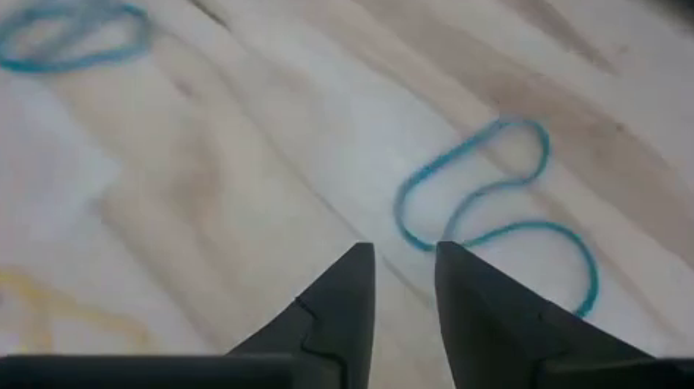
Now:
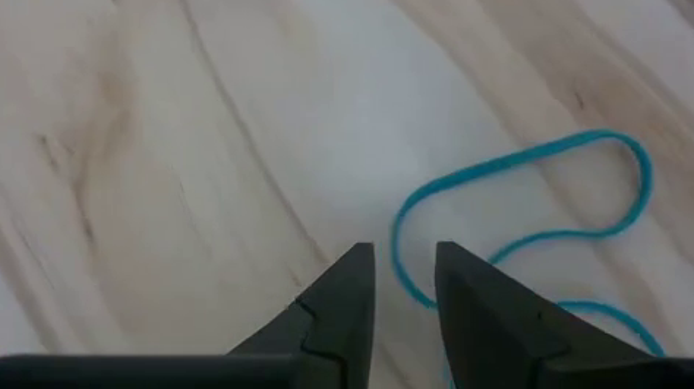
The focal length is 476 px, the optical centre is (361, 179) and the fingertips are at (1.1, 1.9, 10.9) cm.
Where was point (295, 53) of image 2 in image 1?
[313, 110]
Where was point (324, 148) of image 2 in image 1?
[345, 167]
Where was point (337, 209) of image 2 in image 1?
[362, 204]
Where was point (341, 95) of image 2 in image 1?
[348, 131]
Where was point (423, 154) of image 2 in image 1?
[406, 155]
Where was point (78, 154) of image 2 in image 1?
[190, 200]
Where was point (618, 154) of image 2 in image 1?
[527, 129]
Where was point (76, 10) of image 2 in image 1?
[170, 111]
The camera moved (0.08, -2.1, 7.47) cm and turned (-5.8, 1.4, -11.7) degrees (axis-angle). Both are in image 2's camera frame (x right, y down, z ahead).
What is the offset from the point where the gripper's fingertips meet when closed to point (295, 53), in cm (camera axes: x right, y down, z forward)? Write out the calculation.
Match in image 1: (313, 110)
Lens distortion: small
Corrected for the turn = (313, 110) rotated by (5.8, -1.4, 11.7) degrees = (320, 50)
Shift in x = 320 - 295 = 25 px
Pixels from centre = 320 - 361 = -41 px
Depth = (focal length * move right - pixels from centre * move ahead) / shift = (476 * 0.08 - (-41) * 7.47) / 25 = (38.08 - (-306.27)) / 25 = 344.35 / 25 = 13.8 cm
Right of the camera = (x - centre x) * depth / focal length = (295 - 361) * 13.8 / 476 = -1.9 cm
Down from the camera = (y - centre y) * depth / focal length = (53 - 179) * 13.8 / 476 = -3.7 cm
Offset = (right, down, depth) - fingertips = (-1.9, -3.7, 13.8) - (1.1, 1.9, 10.9) = (-3.0, -5.6, 2.9) cm
Between the fingers? no
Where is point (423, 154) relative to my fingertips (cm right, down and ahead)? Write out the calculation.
Match in image 1: (406, 155)
Lens distortion: small
Corrected for the turn = (406, 155) rotated by (5.8, -1.4, 11.7) degrees = (404, 115)
Shift in y = 115 - 154 = -39 px
Pixels from centre = 115 - 179 = -64 px
Depth = (focal length * move down - pixels from centre * move ahead) / shift = (476 * (-2.1) - (-64) * 7.47) / (-39) = (-999.6 - (-478.08)) / (-39) = -521.52 / (-39) = 13.4 cm
Right of the camera = (x - centre x) * depth / focal length = (423 - 361) * 13.4 / 476 = 1.7 cm
Down from the camera = (y - centre y) * depth / focal length = (154 - 179) * 13.4 / 476 = -0.7 cm
Offset = (right, down, depth) - fingertips = (1.7, -0.7, 13.4) - (1.1, 1.9, 10.9) = (0.6, -2.6, 2.5) cm
Between the fingers? no
